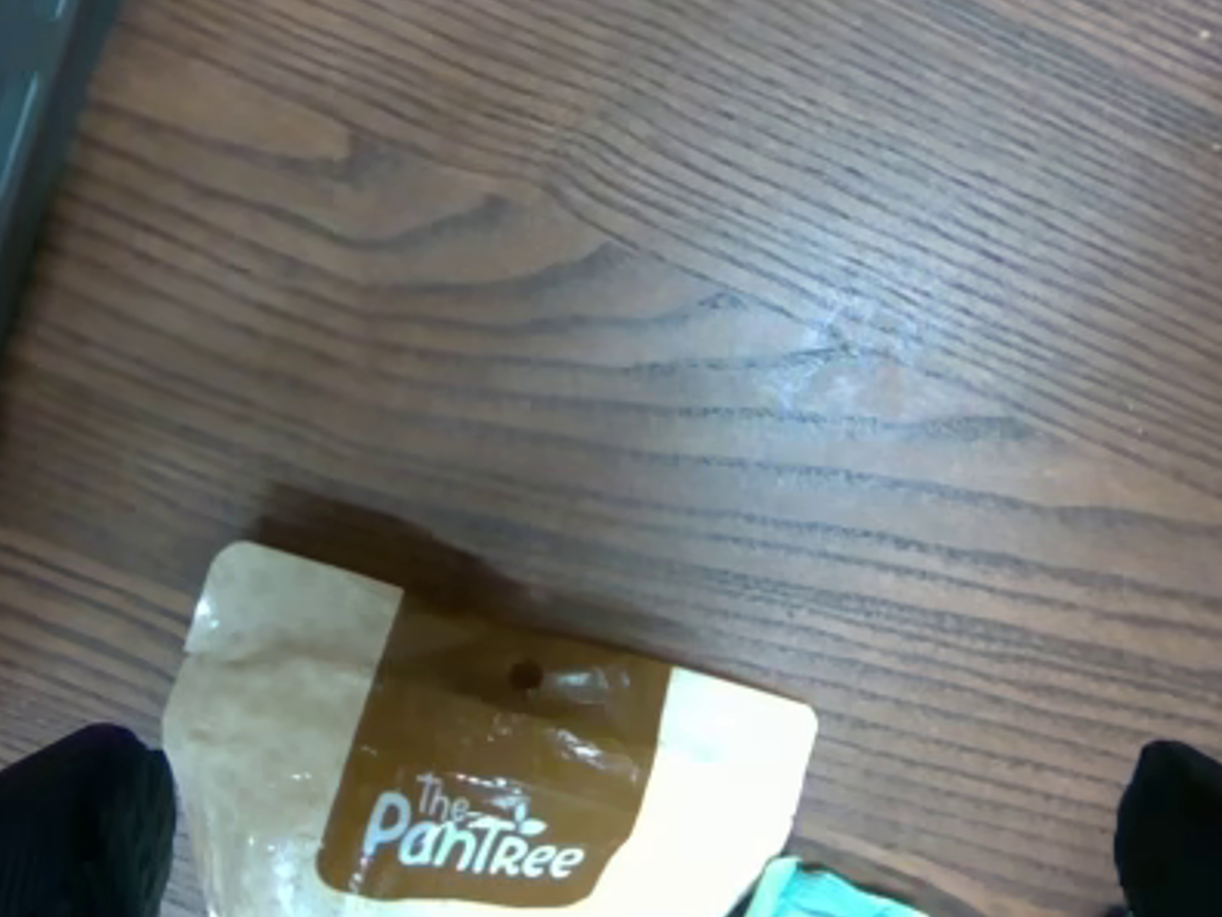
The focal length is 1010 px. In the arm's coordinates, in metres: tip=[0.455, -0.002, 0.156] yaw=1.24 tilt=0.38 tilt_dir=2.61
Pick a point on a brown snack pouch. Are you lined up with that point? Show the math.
Brown snack pouch: pixel (489, 798)
Going straight down, the gripper lands at: (579, 513)
Error right in the picture ≈ -0.022 m
Error up in the picture ≈ -0.060 m
Picture right, in the arm's axes = (cos(yaw), sin(yaw)) = (cos(1.24), sin(1.24)) = (0.325, 0.946)
Picture up, in the arm's axes = (-sin(yaw), cos(yaw)) = (-0.946, 0.325)
Move = error right * picture right + error up * picture up = -0.022 * (0.325, 0.946) + (-0.060) * (-0.946, 0.325) = (0.050, -0.040) m
Target = tip + move = (0.455, -0.002) + (0.050, -0.040) = (0.505, -0.042) m
Length of the move = sqrt(0.050^2 + (-0.040)^2) = 0.064 m
Lined up (within 0.02 m)? 0.064 >= 0.02, so no
